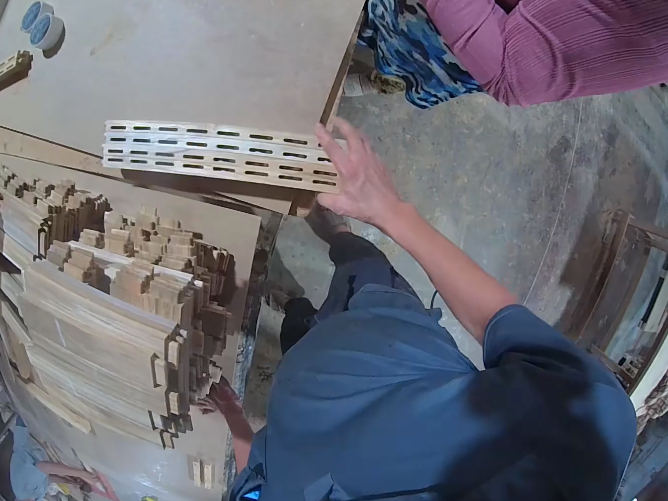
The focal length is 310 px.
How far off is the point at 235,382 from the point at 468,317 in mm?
523

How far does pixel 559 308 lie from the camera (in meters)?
1.563

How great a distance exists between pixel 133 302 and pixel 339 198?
305 mm

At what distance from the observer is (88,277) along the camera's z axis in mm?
281

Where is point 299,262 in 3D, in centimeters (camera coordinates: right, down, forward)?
(-15.6, 5.6, 137.6)

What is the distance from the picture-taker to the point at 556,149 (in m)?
1.298

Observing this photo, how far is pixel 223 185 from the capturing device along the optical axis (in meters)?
0.461

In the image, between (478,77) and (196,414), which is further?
(196,414)

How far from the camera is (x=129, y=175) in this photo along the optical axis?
46.5cm

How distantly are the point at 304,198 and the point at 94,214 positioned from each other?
1.340 feet

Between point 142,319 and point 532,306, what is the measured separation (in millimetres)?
1869

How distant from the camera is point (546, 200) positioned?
136.5 cm

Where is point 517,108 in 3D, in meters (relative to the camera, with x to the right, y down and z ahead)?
(0.920, -0.685, 1.196)

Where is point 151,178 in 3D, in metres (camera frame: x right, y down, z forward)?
(-0.324, -0.125, 0.462)

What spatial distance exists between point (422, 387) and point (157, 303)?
27.3cm

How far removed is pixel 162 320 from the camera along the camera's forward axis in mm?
275

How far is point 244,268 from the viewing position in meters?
0.540

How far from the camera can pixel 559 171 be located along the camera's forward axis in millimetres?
1305

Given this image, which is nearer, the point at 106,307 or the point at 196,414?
the point at 106,307

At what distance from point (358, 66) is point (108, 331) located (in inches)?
47.46
